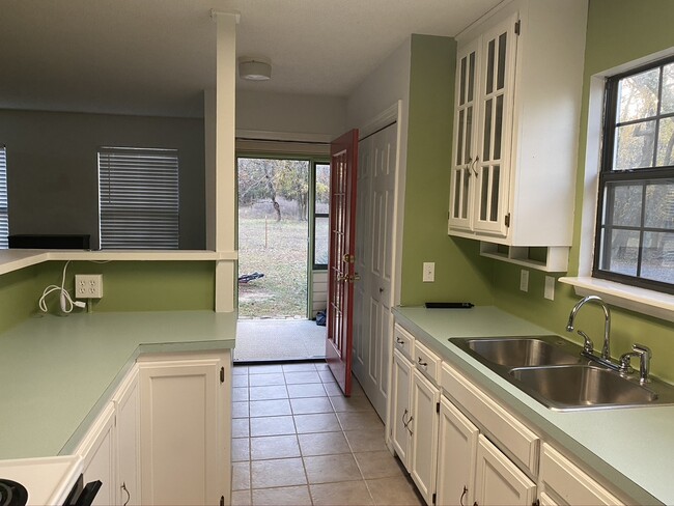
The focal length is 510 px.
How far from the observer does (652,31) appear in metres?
1.84

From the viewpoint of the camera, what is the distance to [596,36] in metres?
2.13

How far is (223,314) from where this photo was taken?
8.57 ft

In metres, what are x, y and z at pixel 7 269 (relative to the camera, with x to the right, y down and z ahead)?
(-1.27, 0.06, 1.95)

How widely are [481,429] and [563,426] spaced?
0.50m

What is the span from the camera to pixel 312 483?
2711mm

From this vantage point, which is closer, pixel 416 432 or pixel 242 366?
pixel 416 432

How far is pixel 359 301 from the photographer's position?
4.09 m

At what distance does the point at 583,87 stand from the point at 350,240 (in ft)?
6.48

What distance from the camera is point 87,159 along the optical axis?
5.50 meters

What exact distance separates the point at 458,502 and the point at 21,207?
5373 millimetres

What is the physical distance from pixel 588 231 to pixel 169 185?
468 centimetres

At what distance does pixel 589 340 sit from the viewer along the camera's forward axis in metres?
2.00

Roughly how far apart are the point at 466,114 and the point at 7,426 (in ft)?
7.78

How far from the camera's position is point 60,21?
8.89 ft

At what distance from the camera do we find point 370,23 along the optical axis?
263cm

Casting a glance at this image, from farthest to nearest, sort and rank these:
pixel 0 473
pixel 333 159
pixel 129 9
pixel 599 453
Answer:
pixel 333 159 > pixel 129 9 > pixel 599 453 > pixel 0 473

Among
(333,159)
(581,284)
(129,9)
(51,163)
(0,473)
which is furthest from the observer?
(51,163)

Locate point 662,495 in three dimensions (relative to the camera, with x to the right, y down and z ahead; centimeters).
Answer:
(71, 53, 110)

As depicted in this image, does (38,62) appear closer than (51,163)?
Yes

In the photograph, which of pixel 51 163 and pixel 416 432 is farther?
pixel 51 163

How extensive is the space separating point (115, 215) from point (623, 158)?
16.8 feet

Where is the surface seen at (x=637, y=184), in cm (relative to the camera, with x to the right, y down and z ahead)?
(119, -27, 200)
